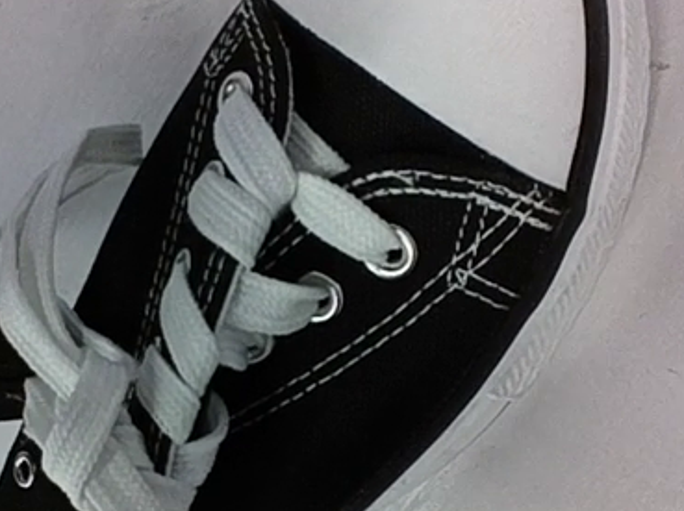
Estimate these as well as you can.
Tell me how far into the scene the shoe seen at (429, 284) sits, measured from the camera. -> Approximately 10.5 cm.
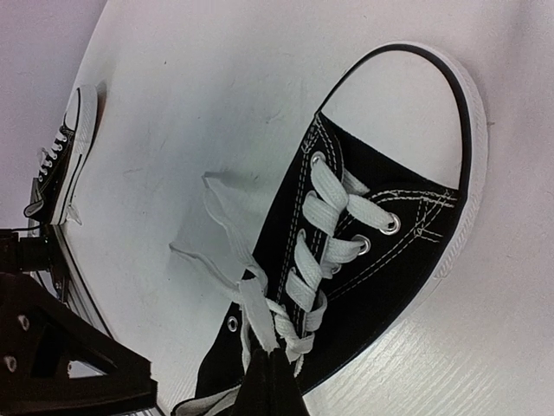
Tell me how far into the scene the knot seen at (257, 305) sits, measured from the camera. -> Approximately 11.7 cm.
